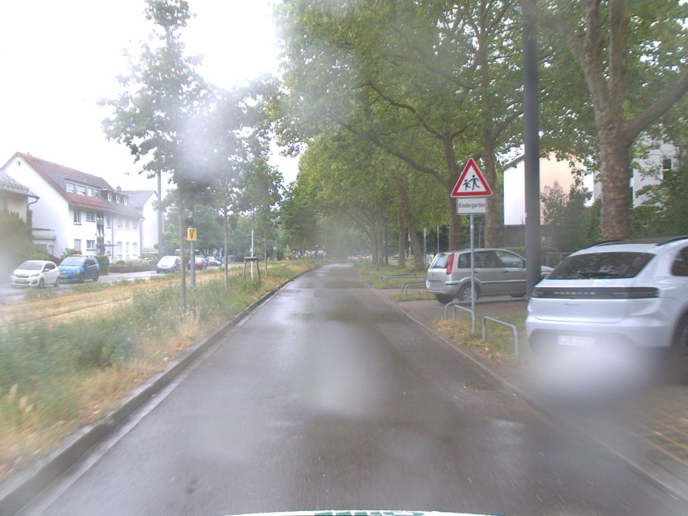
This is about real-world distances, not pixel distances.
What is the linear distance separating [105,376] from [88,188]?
230 ft

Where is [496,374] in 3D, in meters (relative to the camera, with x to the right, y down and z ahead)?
(2.07, 1.50, 9.44)

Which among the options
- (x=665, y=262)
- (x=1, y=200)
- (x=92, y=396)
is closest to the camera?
(x=92, y=396)

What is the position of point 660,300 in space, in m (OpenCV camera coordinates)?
(3.52, 0.45, 7.78)

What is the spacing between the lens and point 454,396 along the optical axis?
7932 millimetres

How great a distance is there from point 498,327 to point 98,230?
216 feet

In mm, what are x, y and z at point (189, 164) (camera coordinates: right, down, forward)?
(-3176, -1830, 14227)

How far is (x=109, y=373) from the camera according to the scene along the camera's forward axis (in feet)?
25.9

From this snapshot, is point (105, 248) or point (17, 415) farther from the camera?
point (105, 248)

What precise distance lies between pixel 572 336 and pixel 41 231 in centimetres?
6500

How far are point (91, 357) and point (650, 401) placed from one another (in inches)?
255

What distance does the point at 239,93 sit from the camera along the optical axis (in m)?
14.4

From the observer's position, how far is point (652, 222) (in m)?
21.5

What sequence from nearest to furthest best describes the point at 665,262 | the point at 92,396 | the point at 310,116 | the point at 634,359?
the point at 92,396 < the point at 634,359 < the point at 665,262 < the point at 310,116

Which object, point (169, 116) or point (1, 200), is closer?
point (169, 116)

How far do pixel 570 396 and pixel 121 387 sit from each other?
5.09 meters

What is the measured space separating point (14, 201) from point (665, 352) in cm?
5502

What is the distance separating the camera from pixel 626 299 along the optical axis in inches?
309

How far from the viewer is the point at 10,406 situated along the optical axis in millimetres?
5557

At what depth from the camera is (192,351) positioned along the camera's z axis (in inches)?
405

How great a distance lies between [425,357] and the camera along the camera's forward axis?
35.7ft

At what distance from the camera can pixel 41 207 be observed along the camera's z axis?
6517 centimetres

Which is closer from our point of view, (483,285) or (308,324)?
(308,324)
